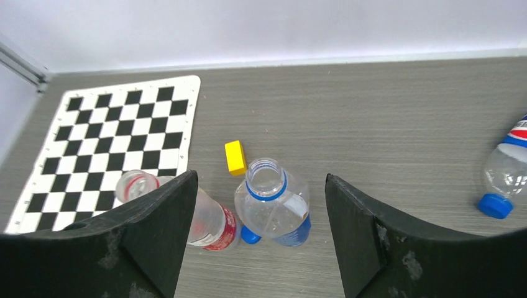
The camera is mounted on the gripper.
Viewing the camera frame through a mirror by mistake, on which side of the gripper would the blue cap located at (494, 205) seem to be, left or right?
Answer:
left
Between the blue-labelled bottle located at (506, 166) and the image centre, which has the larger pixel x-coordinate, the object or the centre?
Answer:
the object
